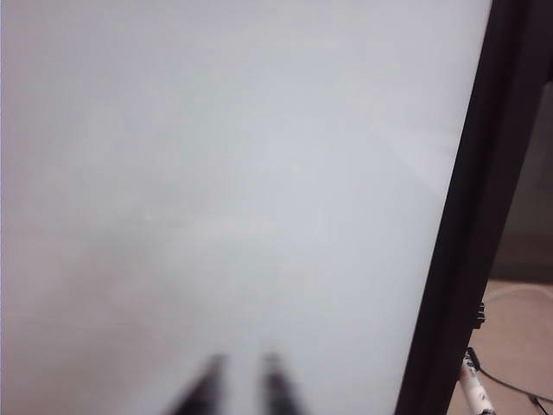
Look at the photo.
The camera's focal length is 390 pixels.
The lateral correction needed for the bare whiteboard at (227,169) is to the left.
The forward distance from the fingertips along the gripper's axis to the bare whiteboard is 19 centimeters.
